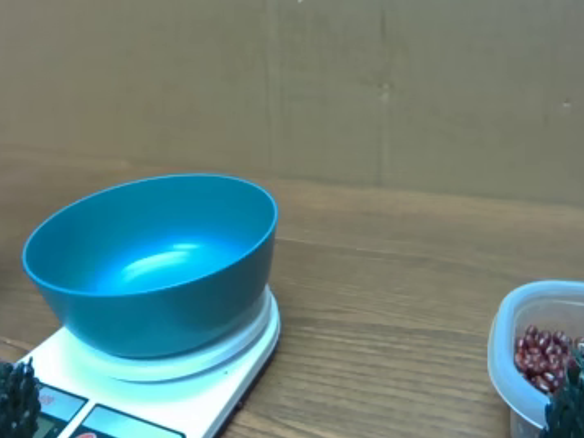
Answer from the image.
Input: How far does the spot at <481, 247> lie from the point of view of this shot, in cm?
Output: 51
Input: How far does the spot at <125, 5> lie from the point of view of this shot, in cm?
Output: 68
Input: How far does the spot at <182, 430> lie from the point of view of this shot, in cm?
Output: 31
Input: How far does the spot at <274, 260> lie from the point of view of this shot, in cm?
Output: 51
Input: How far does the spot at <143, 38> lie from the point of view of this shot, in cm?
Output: 69
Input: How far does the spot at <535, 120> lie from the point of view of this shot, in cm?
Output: 55
